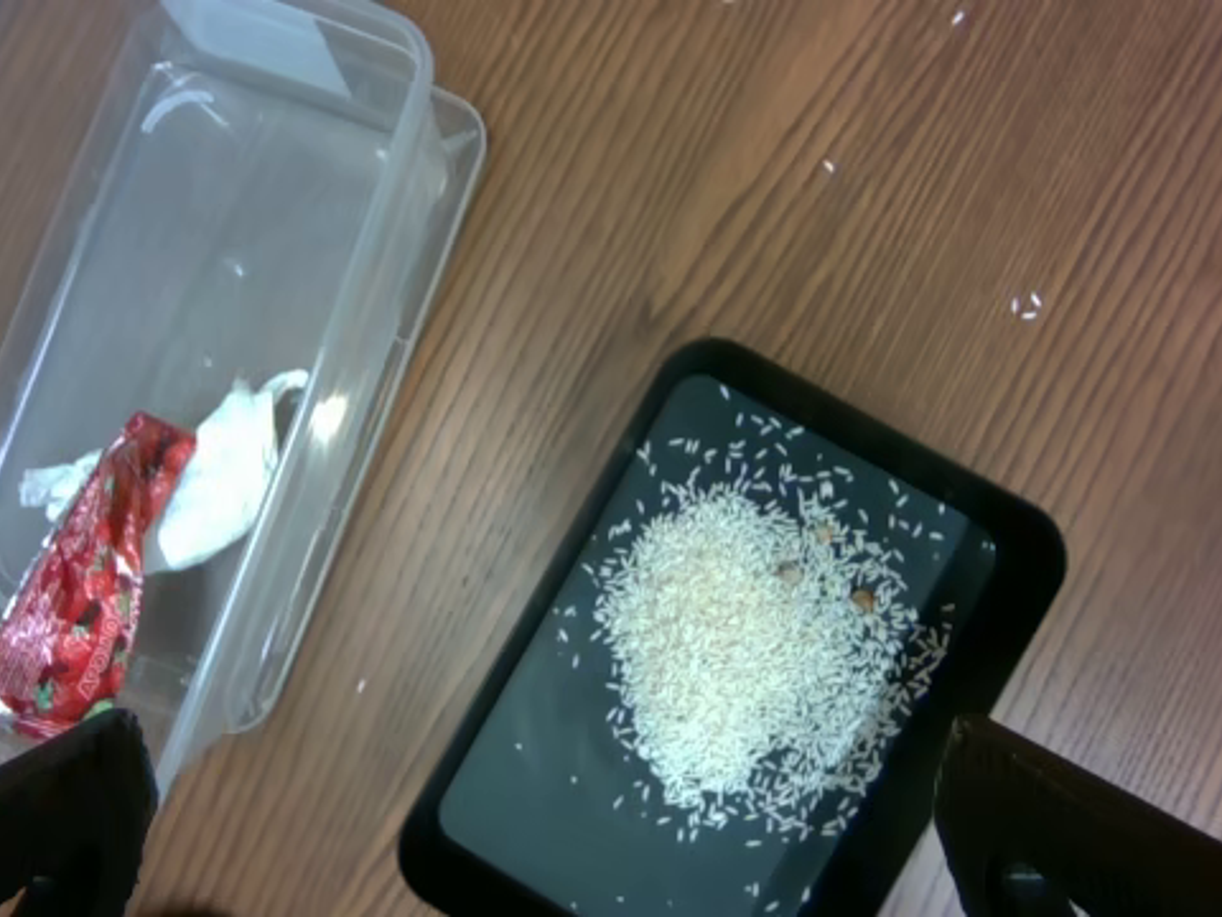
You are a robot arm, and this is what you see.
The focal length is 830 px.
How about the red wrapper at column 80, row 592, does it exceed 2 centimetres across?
yes

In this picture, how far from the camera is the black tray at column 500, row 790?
38.3 centimetres

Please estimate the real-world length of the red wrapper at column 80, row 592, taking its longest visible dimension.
13.3 centimetres

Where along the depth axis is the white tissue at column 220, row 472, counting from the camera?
36.3 centimetres

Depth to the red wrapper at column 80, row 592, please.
33.4 centimetres

